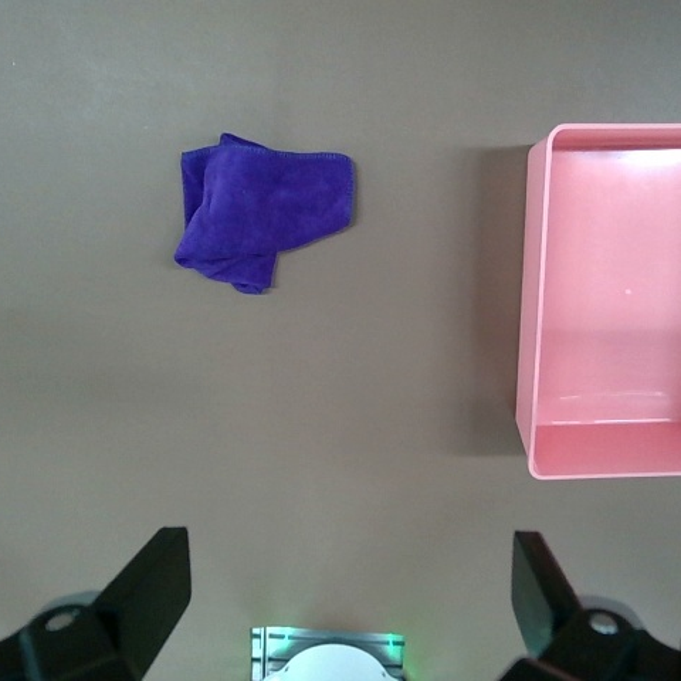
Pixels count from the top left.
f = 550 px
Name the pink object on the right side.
An open plastic bin
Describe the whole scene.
A crumpled purple cloth lies on a plain grey-brown surface, with an open, empty pink bin to its right. Two black gripper fingers reach in from the bottom corners, and a white rounded part with greenish lights sits between them at the bottom edge.
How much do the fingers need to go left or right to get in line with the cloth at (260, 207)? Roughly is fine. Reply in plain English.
For the cloth at (260, 207): 112 mm left.
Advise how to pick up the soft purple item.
Pinch a raised fold and lift
